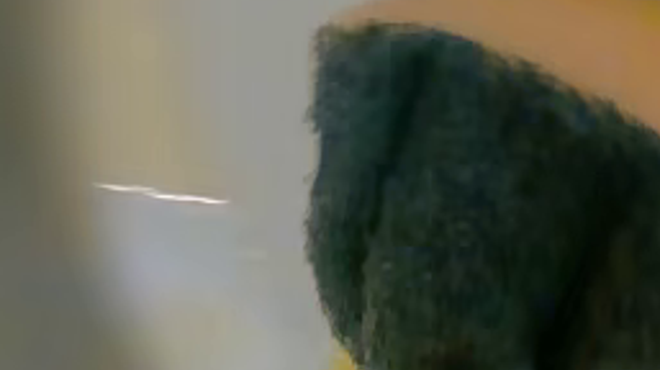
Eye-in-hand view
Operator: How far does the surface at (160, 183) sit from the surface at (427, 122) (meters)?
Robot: roughly 0.037 m
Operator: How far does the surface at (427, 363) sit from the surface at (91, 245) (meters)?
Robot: roughly 0.049 m
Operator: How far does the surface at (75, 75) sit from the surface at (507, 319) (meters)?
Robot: roughly 0.061 m
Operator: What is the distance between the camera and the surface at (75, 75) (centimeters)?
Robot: roughly 10.9 cm
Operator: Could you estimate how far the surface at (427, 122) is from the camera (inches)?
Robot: roughly 3.7 in
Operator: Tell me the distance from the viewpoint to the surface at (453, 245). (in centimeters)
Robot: roughly 9.1 cm
